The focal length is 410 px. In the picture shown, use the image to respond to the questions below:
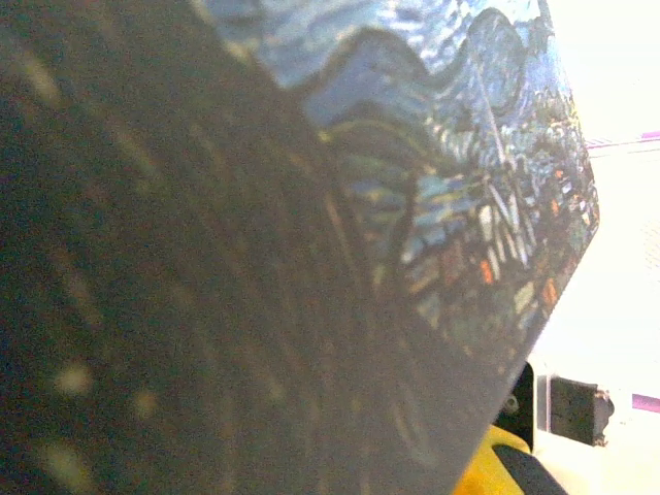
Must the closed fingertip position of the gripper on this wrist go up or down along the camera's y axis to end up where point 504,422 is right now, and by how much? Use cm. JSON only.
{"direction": "down", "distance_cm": 3.9}

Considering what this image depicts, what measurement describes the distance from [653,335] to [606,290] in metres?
0.091

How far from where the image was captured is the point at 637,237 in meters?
0.684

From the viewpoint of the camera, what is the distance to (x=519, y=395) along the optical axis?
6.61 inches

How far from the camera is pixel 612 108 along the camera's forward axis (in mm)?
637

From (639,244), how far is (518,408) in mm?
688

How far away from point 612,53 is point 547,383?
1.860 feet

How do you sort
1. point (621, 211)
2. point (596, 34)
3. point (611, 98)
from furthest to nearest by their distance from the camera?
point (621, 211)
point (611, 98)
point (596, 34)

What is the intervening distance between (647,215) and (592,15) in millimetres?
379

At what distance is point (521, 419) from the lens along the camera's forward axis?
166 mm

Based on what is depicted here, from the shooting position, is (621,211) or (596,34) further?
(621,211)

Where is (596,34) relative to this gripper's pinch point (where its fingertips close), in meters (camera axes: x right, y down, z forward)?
(0.346, -0.308, 0.417)

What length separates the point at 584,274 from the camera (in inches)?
27.73

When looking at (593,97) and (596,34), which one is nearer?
(596,34)

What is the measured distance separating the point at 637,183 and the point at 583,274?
191 millimetres

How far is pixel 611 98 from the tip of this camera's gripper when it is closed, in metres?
0.732

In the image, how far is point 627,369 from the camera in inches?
24.88

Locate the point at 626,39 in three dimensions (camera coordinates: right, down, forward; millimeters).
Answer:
(385, -267, 511)

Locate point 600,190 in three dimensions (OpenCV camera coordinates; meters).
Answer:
(0.507, -0.107, 0.735)

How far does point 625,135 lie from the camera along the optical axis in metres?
0.695

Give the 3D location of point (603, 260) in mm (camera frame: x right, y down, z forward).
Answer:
(486, 20, 697)

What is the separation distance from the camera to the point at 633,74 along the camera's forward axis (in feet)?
1.848

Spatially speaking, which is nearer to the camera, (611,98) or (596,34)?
(596,34)

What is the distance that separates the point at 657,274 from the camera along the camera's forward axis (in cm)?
65.3

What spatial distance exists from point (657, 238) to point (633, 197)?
0.083m

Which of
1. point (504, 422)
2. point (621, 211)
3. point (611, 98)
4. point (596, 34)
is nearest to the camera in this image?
point (504, 422)
